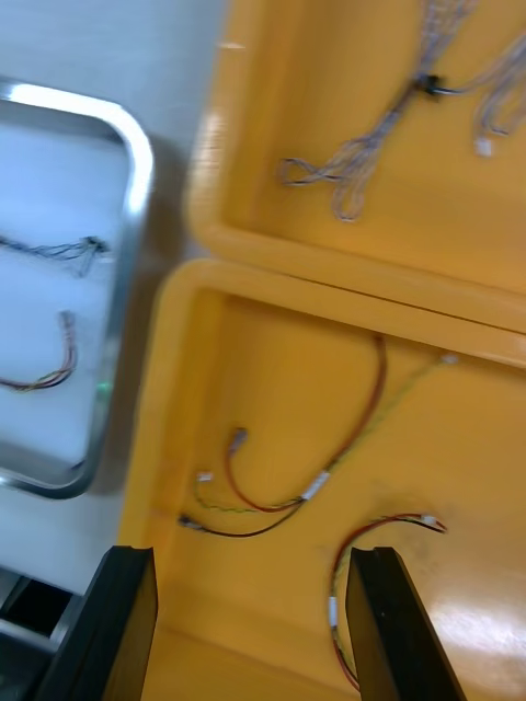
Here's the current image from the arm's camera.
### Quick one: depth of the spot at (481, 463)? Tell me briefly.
Maybe 27.1 cm.

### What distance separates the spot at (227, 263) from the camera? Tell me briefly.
21.0 cm.

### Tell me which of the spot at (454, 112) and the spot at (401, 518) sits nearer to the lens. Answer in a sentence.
The spot at (454, 112) is closest.

